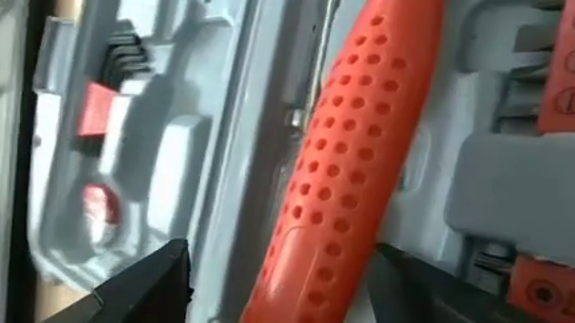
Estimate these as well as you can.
What's the distance to the point at (178, 46) from the camera position? (in cm) No need to be exact. Digits only. Answer: 17
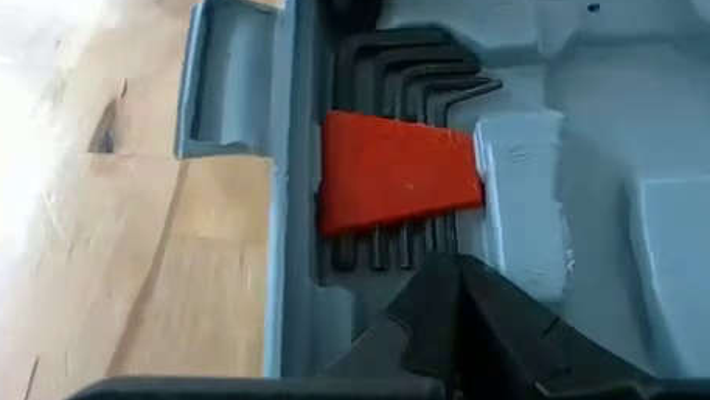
What's the distance to the point at (507, 164) from the camera position? (in cm) No need to be exact. Digits only. Answer: 10
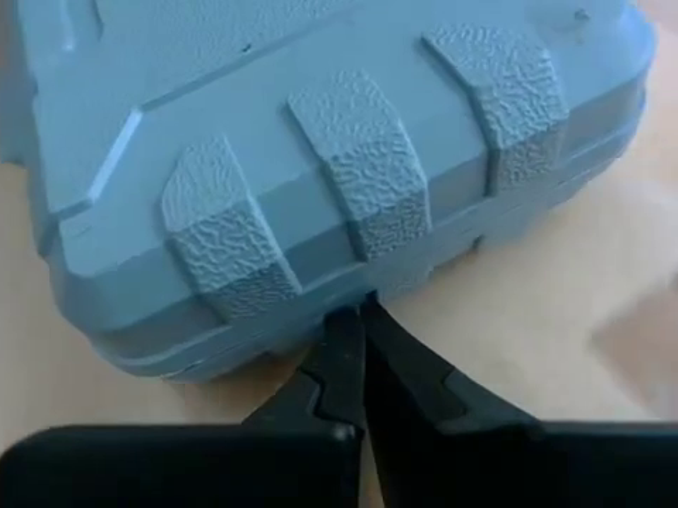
What's the distance to the point at (675, 359) from the camera position? (in cm) No need to be exact. Digits only. Answer: 10
